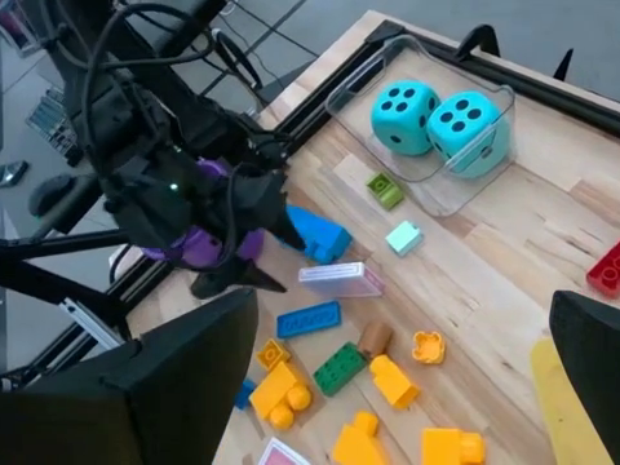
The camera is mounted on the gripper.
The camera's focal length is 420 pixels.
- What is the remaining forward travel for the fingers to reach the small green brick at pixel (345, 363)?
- about 32.9 centimetres
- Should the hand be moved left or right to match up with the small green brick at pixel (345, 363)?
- left
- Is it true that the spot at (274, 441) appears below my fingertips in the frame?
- yes
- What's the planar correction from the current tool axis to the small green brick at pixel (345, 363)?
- 3.8 centimetres left; 27.1 centimetres down
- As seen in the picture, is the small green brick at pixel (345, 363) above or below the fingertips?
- below
